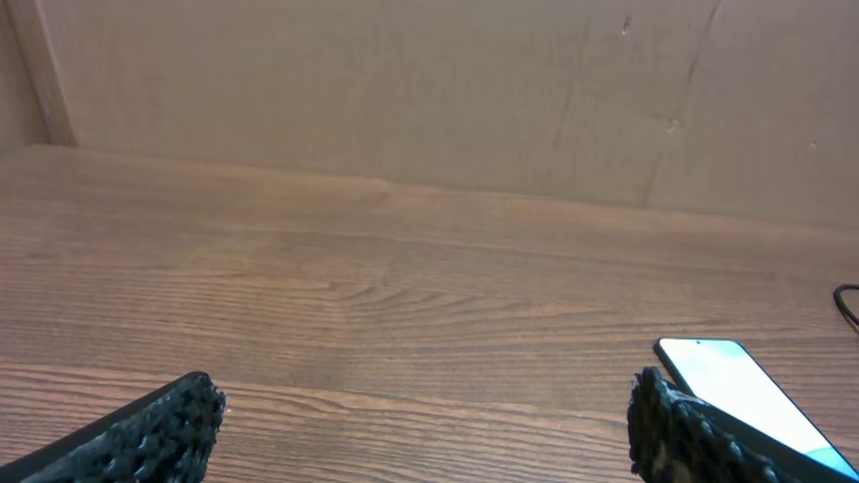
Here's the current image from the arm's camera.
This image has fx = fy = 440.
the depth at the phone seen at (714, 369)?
Around 34.1 centimeters

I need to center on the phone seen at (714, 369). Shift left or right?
Right

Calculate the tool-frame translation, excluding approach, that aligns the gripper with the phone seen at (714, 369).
Right by 22.5 centimeters, down by 16.8 centimeters

